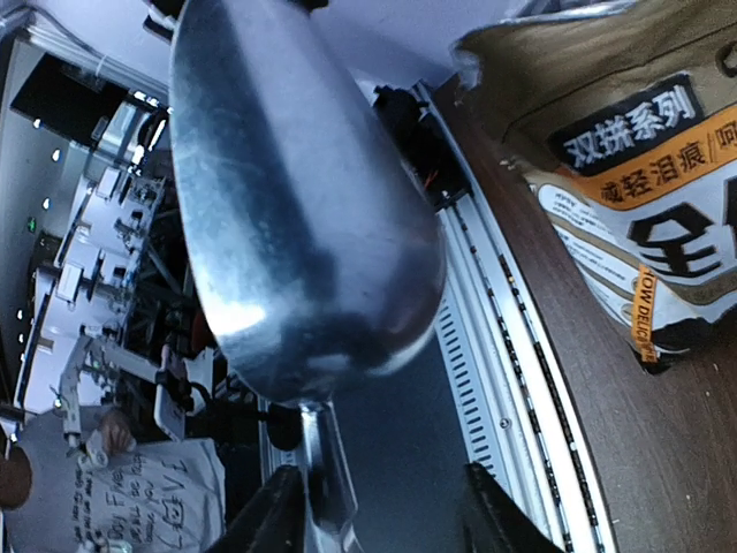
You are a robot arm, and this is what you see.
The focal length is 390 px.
which is deeper pixel <57, 279> or pixel <648, 273>
Pixel <57, 279>.
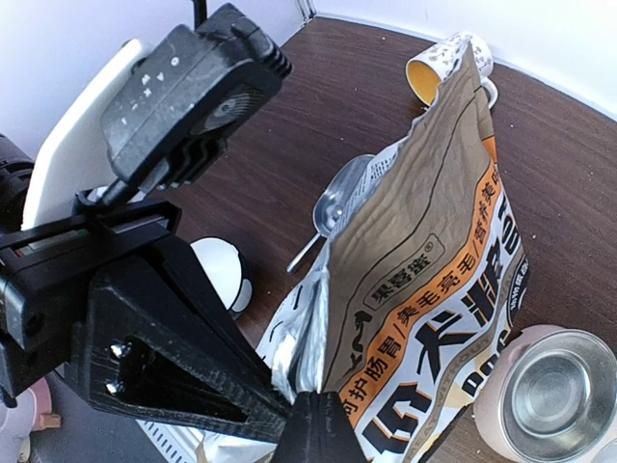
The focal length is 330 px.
which is deeper pixel <278, 141> or pixel <87, 294>
Pixel <278, 141>.
